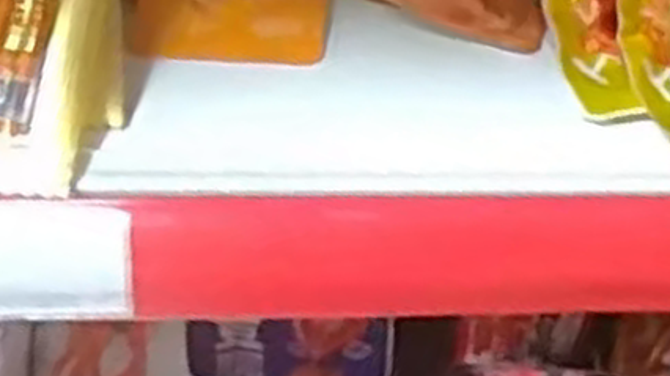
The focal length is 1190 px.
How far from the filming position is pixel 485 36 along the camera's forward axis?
44.2cm

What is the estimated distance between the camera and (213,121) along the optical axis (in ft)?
1.36

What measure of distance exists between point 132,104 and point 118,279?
0.06 m

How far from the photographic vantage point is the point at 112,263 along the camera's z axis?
393 mm

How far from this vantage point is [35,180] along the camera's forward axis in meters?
0.39

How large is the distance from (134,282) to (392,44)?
0.13 metres

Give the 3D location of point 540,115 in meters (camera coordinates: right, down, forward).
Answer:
(0.073, -0.026, 0.420)

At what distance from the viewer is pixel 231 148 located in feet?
1.33

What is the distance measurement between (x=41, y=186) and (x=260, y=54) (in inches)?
3.65

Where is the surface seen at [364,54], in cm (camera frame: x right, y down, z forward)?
(1.1, -5.0, 44.1)

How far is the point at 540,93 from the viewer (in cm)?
42.8

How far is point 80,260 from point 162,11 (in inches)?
4.10

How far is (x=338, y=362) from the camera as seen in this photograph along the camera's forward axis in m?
0.54

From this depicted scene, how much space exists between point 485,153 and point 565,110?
3.8cm

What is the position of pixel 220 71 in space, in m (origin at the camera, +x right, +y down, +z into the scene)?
(-0.040, -0.042, 0.430)

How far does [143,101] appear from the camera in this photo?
0.42m

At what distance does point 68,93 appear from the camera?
1.311ft
